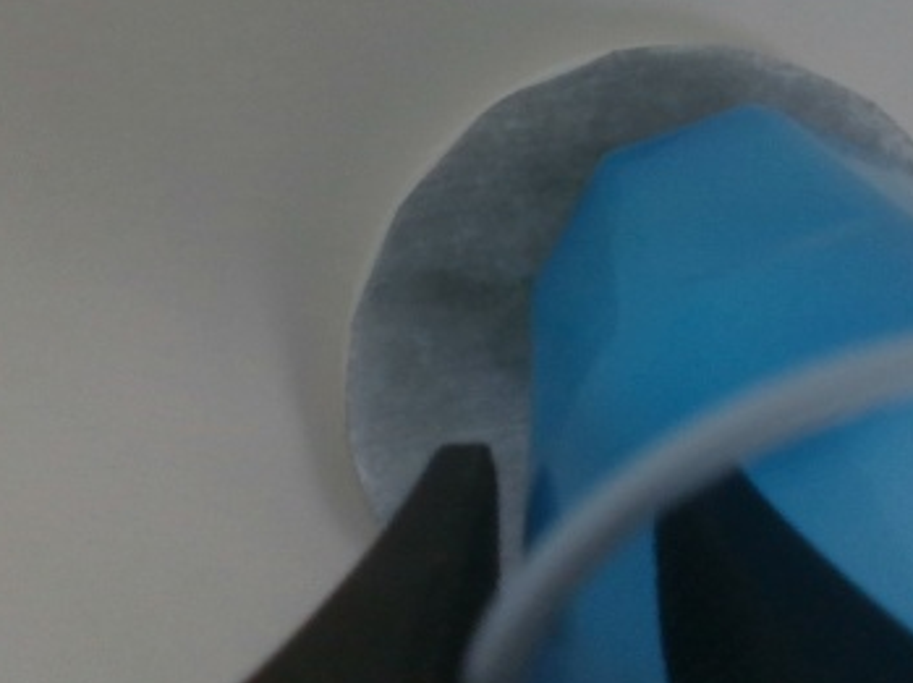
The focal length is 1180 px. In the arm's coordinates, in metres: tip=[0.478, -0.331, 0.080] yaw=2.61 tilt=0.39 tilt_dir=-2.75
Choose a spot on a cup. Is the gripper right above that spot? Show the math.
Cup: pixel (841, 317)
Going straight down, the gripper lands at: (510, 416)
Offset right in the picture: about 0.045 m
Offset up in the picture: about 0.012 m
Picture right, in the arm's axes = (cos(yaw), sin(yaw)) = (cos(2.61), sin(2.61)) = (-0.862, 0.507)
Picture up, in the arm's axes = (-sin(yaw), cos(yaw)) = (-0.507, -0.862)
Move = offset right * picture right + offset up * picture up = 0.045 * (-0.862, 0.507) + 0.012 * (-0.507, -0.862) = (-0.045, 0.012) m
New position = tip + move = (0.478, -0.331) + (-0.045, 0.012) = (0.433, -0.319) m
Length of the move = sqrt((-0.045)^2 + 0.012^2) = 0.047 m
Lined up (within 0.02 m)? 0.047 >= 0.02, so no
